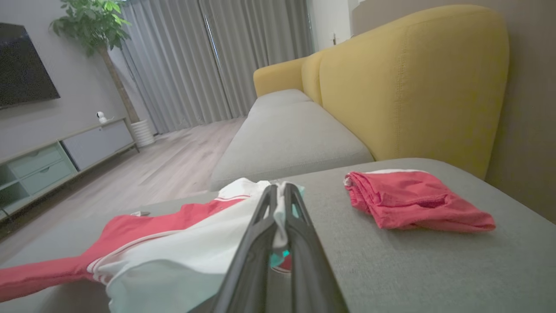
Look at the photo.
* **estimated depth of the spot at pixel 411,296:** 22.0 cm.
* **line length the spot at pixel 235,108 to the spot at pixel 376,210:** 377.4 cm.
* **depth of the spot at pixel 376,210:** 28.3 cm.
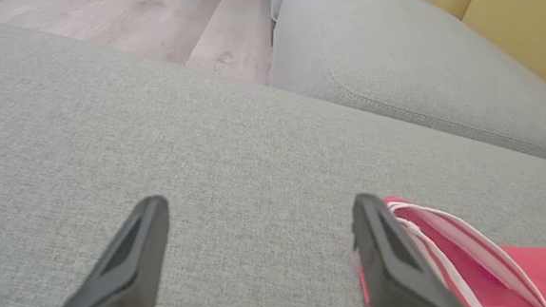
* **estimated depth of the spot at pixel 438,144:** 45.2 cm.
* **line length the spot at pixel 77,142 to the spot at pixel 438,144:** 32.6 cm.
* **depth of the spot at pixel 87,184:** 25.5 cm.
